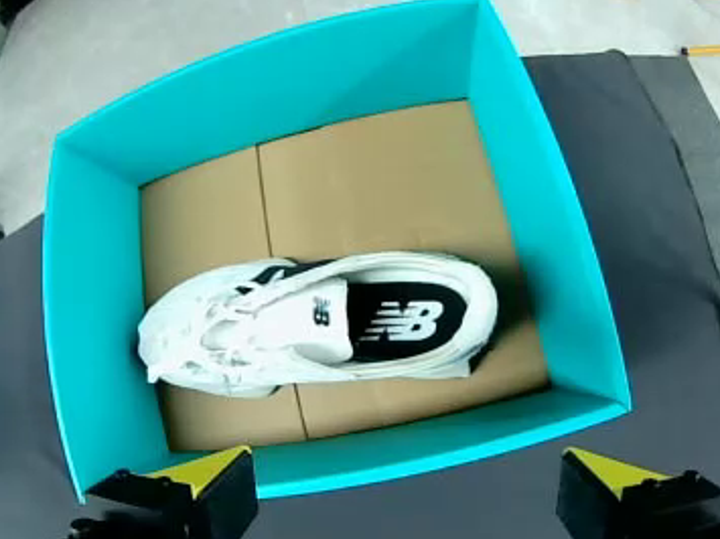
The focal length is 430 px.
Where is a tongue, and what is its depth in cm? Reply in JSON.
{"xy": [307, 323], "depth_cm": 26.3}
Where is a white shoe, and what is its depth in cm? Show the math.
Pixel: (256, 327)
Edges: (311, 263), (323, 382)
Size in pixels = √((323 - 311)² + (382 - 263)²) = 120 px
Actual size ≈ 7.6 cm
Depth = focal length × actual size / size in pixels = 430 × 7.6 / 120 = 27.2 cm
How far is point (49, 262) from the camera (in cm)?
23.7
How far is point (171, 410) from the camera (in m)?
0.351
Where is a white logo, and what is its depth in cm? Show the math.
Pixel: (410, 323)
Edges: (372, 321), (437, 321)
Size in pixels = 437 - 372 = 65 px
Actual size ≈ 4.7 cm
Depth = focal length × actual size / size in pixels = 430 × 4.7 / 65 = 31.1 cm
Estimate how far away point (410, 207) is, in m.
0.367
